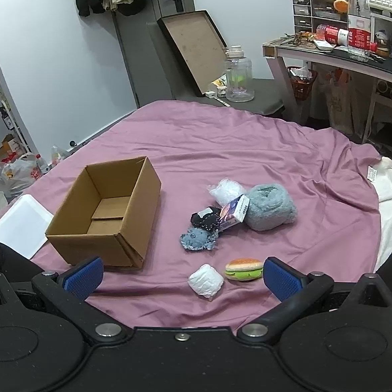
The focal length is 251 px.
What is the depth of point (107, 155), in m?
0.721
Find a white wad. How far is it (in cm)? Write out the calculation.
Location: (206, 281)
Endpoints: (196, 293), (216, 270)
Size in pixels = sqrt((216 - 196)^2 + (293 - 270)^2) = 30 px
Real size: about 4.4 cm
Distance = focal length * real size / size in pixels = 251 * 4.4 / 30 = 36.8 cm
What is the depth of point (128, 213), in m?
0.366
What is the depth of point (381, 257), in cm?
32.6
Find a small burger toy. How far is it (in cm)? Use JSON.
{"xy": [243, 269], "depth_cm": 34.0}
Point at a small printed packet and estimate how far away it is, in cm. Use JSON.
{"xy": [233, 212], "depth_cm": 38.8}
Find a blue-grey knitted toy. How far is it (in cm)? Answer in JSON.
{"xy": [198, 239], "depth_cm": 40.9}
